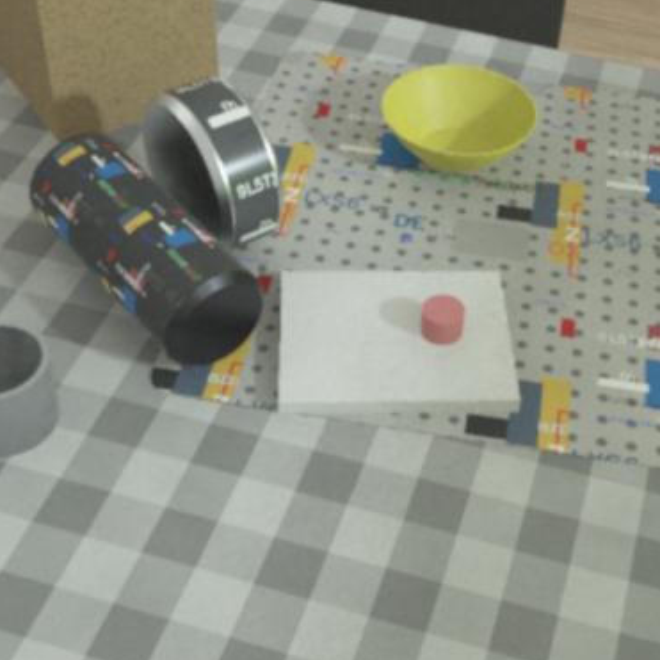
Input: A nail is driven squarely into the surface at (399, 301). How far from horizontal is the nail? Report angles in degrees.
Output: 90 deg
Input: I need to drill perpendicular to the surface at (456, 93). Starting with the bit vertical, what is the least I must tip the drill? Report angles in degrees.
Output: 52 deg
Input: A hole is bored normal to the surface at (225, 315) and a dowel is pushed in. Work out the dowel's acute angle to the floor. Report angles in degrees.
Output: 0 deg
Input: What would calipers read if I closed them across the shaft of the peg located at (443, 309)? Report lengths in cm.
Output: 2.0 cm
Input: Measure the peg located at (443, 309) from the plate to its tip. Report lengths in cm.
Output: 1.4 cm
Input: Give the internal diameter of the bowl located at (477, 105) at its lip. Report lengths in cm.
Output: 8.5 cm
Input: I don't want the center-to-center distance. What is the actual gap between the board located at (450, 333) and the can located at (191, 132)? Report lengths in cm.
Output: 2.0 cm
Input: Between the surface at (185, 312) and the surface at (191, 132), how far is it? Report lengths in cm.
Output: 9.1 cm
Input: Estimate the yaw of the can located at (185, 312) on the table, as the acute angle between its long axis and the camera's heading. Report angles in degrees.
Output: 38 deg
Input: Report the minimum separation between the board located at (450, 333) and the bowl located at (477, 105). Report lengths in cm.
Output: 6.9 cm
